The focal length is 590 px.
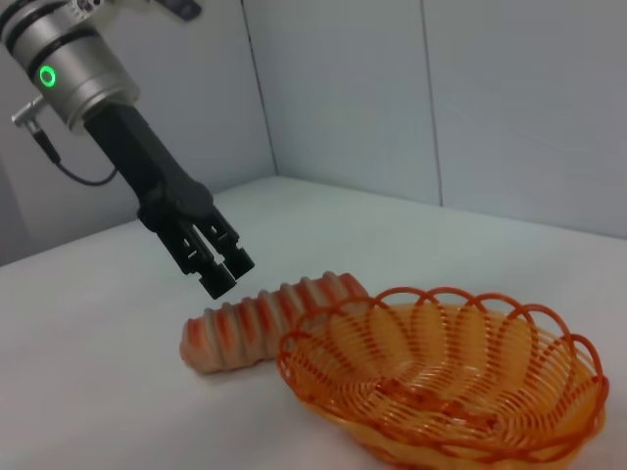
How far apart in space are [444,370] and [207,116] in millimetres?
711

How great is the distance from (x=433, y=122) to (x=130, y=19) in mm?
505

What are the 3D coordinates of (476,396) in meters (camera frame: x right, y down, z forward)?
(0.094, 0.096, 0.357)

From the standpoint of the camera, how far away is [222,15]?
3.144 feet

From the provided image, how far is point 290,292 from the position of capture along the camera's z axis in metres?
0.46

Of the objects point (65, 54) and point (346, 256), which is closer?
point (65, 54)

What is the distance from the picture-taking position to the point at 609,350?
0.39 meters

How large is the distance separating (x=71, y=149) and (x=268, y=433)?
2.197ft

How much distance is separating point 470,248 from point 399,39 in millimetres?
259

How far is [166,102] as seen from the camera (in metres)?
0.94

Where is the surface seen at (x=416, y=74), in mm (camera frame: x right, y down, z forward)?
(109, -182, 670)

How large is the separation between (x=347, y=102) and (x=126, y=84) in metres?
0.45

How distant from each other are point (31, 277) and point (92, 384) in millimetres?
343

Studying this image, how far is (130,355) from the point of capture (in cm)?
50.2

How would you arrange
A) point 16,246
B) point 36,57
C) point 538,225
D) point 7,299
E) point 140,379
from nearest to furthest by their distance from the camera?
1. point 36,57
2. point 140,379
3. point 538,225
4. point 7,299
5. point 16,246

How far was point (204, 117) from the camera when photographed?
0.98m

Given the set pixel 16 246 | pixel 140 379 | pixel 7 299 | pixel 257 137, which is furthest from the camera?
pixel 257 137

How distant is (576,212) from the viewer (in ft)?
1.85

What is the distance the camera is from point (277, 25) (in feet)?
2.87

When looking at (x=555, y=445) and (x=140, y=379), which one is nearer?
(x=555, y=445)

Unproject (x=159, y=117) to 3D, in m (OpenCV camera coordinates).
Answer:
(-0.254, -0.189, 0.943)

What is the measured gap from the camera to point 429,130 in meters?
0.69
